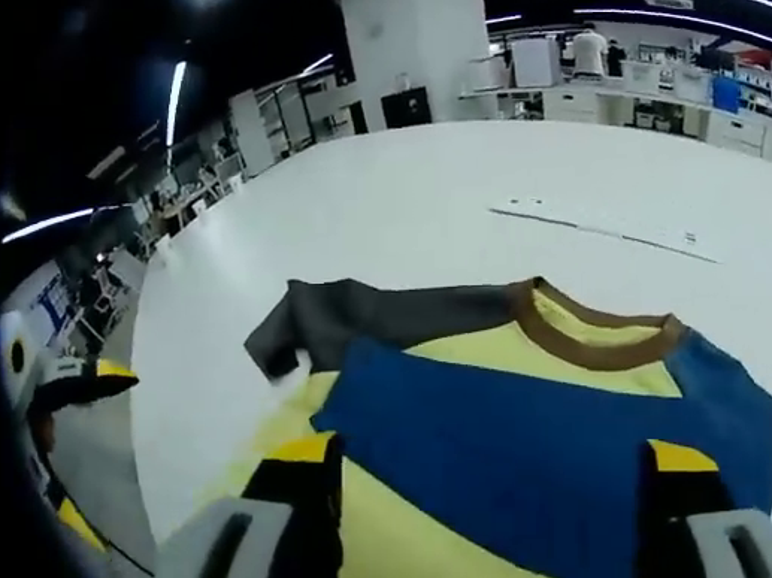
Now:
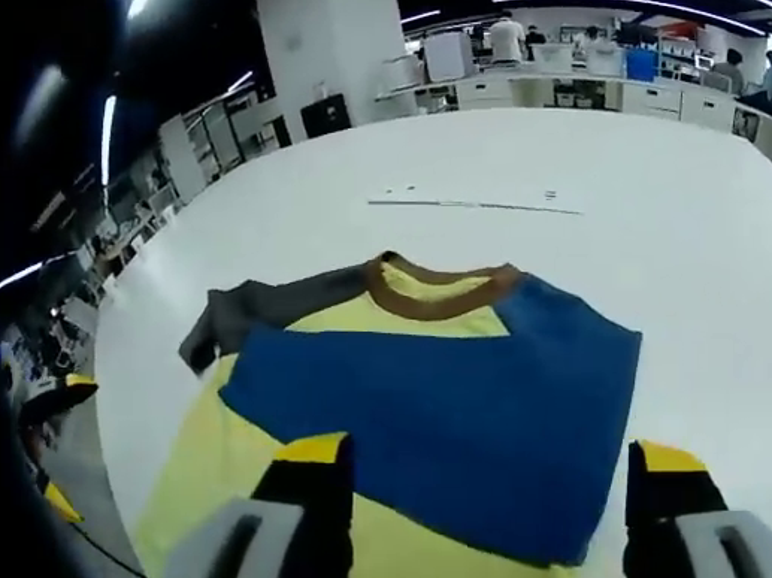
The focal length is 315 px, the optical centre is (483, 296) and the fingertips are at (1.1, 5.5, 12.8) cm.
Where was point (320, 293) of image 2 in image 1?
[450, 313]
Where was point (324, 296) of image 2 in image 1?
[457, 318]
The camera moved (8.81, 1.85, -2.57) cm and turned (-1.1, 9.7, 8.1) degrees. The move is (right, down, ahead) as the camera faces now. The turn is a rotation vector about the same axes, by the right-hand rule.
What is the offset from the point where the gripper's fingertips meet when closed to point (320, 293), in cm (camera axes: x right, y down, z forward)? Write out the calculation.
In image 1: (450, 313)
Lens distortion: too large to triangulate
Depth ≈ 27.9 cm
Right of the camera ≈ -15.9 cm
Down from the camera ≈ -0.3 cm
From the fingertips = (right, down, depth) − fingertips = (-15.9, -0.3, 27.9) − (1.1, 5.5, 12.8) = (-17.0, -5.8, 15.1) cm
If I closed now, would that point be between the fingertips? no
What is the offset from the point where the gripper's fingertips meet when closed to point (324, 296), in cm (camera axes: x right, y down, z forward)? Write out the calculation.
In image 1: (457, 318)
Lens distortion: too large to triangulate
Depth ≈ 27.5 cm
Right of the camera ≈ -15.2 cm
Down from the camera ≈ 0.0 cm
From the fingertips = (right, down, depth) − fingertips = (-15.2, 0.0, 27.5) − (1.1, 5.5, 12.8) = (-16.3, -5.5, 14.7) cm
If I closed now, would that point be between the fingertips? no
